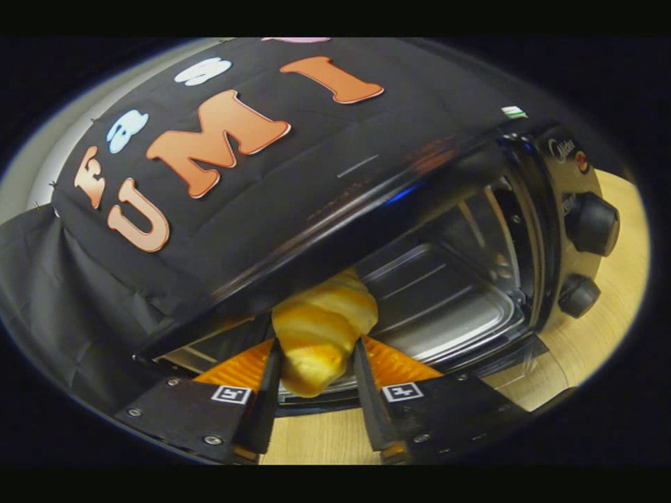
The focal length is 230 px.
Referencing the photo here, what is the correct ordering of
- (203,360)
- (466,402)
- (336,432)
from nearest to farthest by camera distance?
(466,402)
(336,432)
(203,360)

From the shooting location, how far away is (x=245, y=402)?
0.194 ft

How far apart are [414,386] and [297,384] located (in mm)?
72

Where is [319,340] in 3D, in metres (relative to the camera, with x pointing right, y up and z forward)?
(-0.008, -0.058, 0.120)

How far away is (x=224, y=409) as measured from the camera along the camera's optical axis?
52 millimetres

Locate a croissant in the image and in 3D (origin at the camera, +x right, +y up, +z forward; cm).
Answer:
(321, 332), at (-0.7, -5.3, 12.3)

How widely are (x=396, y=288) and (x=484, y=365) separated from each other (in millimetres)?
109

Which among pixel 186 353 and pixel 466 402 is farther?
pixel 186 353

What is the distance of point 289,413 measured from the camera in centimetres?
17.6

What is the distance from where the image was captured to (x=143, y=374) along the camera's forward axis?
0.122m

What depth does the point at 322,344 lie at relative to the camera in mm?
119

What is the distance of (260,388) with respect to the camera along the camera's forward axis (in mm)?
78

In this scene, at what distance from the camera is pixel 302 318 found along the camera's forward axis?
0.128 meters

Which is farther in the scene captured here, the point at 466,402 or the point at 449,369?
the point at 449,369

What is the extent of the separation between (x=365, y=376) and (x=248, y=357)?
6.4 cm

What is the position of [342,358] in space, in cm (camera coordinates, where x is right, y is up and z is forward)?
(0.5, -7.0, 11.7)

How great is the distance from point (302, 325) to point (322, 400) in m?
0.107

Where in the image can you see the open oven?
(493, 230)

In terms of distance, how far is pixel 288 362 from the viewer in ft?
0.379

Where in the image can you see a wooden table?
(611, 307)

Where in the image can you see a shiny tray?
(444, 300)
